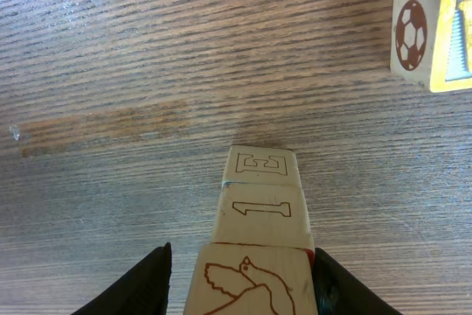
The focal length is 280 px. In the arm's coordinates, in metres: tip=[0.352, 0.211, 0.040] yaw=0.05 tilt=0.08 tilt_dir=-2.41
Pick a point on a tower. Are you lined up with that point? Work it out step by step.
Tower: pixel (258, 210)
Spot straight below the gripper: (246, 179)
Offset right in the picture ≈ 0.006 m
Offset up in the picture ≈ 0.017 m, ignoring height (the point only appears below the landing spot because of the viewpoint)
Picture right, in the arm's axes = (cos(yaw), sin(yaw)) = (cos(0.05), sin(0.05)) = (0.999, 0.050)
Picture up, in the arm's axes = (-sin(yaw), cos(yaw)) = (-0.050, 0.999)
Move = offset right * picture right + offset up * picture up = 0.006 * (0.999, 0.050) + 0.017 * (-0.050, 0.999) = (0.005, 0.017) m
New position = tip + move = (0.352, 0.211) + (0.005, 0.017) = (0.357, 0.228) m
Length of the move = sqrt(0.005^2 + 0.017^2) = 0.018 m
Lined up (within 0.02 m)? 0.018 < 0.02, so yes
